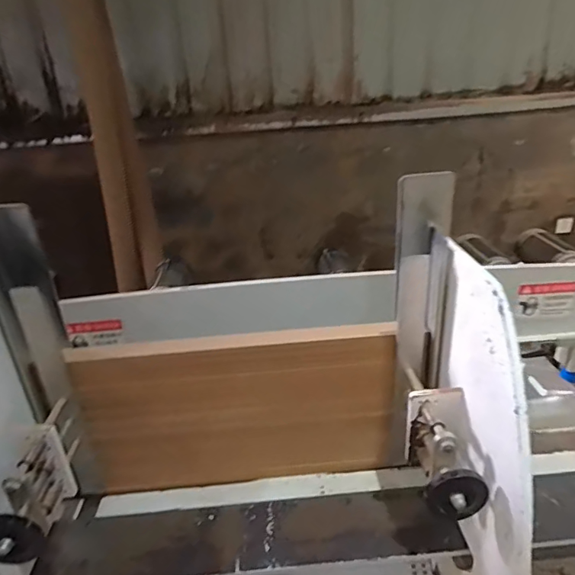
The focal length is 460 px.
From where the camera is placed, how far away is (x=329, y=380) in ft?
2.437

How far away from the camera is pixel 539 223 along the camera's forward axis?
2.416m

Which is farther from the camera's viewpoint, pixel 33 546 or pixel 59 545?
pixel 59 545

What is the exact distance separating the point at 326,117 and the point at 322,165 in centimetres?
21.6

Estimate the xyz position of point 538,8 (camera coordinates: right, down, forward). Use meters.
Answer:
(1.172, -1.304, 2.157)

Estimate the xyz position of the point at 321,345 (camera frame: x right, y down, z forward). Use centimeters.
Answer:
(5.2, 8.8, 70.5)

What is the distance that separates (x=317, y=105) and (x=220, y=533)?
6.459 ft

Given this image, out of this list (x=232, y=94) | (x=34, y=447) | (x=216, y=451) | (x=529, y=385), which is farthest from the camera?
(x=232, y=94)

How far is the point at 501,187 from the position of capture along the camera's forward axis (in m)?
2.312

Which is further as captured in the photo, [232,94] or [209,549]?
[232,94]

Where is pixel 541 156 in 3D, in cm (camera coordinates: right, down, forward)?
(123.7, -63.6, 224.9)

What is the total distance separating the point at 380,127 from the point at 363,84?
251 millimetres

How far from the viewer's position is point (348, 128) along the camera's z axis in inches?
84.18

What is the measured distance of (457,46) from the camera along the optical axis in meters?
2.232

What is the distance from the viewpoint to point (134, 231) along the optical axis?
2064mm

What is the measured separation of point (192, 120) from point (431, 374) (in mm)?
1723

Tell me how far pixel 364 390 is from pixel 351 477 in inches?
7.08

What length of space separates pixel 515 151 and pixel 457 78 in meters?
0.456

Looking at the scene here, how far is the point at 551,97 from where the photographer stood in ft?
7.651

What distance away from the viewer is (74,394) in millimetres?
701

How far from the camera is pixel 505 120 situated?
2.136 meters

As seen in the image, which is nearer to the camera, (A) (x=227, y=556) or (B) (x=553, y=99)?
(A) (x=227, y=556)

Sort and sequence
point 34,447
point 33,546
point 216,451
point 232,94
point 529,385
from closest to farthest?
point 33,546, point 34,447, point 216,451, point 529,385, point 232,94
